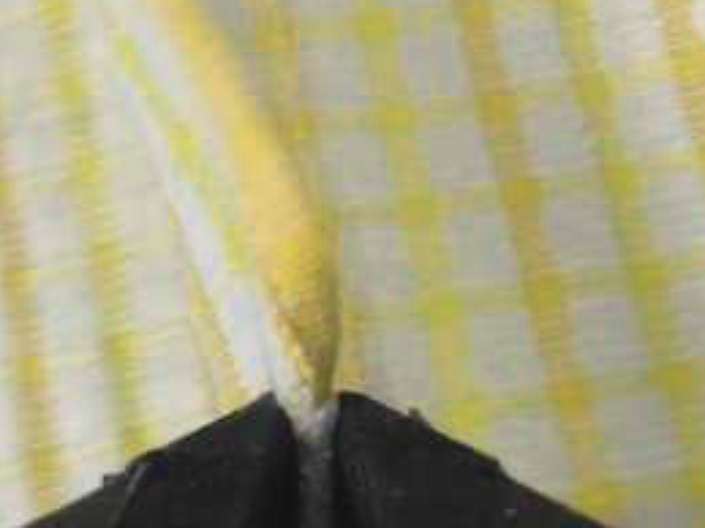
Is the cloth at 371,115 nearer than 5 inches to the camera or not? Reply YES or NO.

NO

Is the spot at 96,63 nearer than 7 inches to the camera or not? Reply YES or NO.

NO

Is the spot at 608,63 nearer than 7 inches to the camera or not? Reply YES or NO.

NO

Is the spot at 80,219 nearer than 4 inches to the camera or not? Reply YES or NO.

NO

Is the spot at 638,496 nearer than 6 inches to the camera or not? Reply YES or NO.

NO

Is the spot at 74,276 nearer than 17 inches to the camera or not? Reply YES or NO.

YES

Camera-to-spot at 9,488 range (inches)?

8.8

How far away from the viewer does the spot at 485,170 sit (inches)?

9.0

